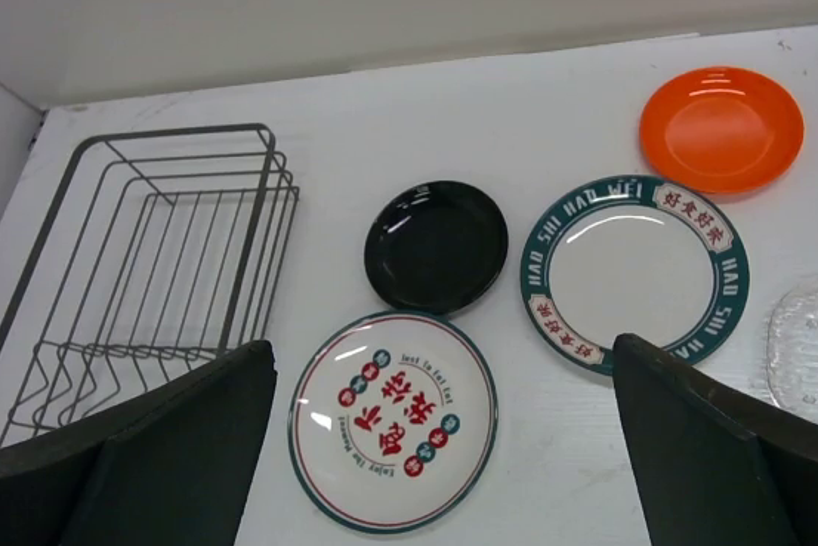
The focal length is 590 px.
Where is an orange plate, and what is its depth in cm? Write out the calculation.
Pixel: (721, 127)
Edges: (641, 129), (803, 129)
Apparent span = 803 − 641 = 162 px
Actual span ≈ 15.2 cm
Depth = focal length × actual span / apparent span = 590 × 15.2 / 162 = 55.4 cm
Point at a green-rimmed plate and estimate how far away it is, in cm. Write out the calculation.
Pixel: (632, 253)
Edges: (520, 286), (746, 258)
Apparent span = √((746 − 520)² + (286 − 258)²) = 228 px
Actual span ≈ 20.2 cm
Depth = focal length × actual span / apparent span = 590 × 20.2 / 228 = 52.3 cm
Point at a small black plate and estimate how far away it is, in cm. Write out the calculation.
Pixel: (438, 240)
Edges: (368, 236), (504, 256)
Apparent span = √((504 − 368)² + (256 − 236)²) = 137 px
Actual span ≈ 14.7 cm
Depth = focal length × actual span / apparent span = 590 × 14.7 / 137 = 63.3 cm
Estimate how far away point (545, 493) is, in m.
0.489
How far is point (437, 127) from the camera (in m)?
0.672
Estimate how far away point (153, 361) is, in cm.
63.3
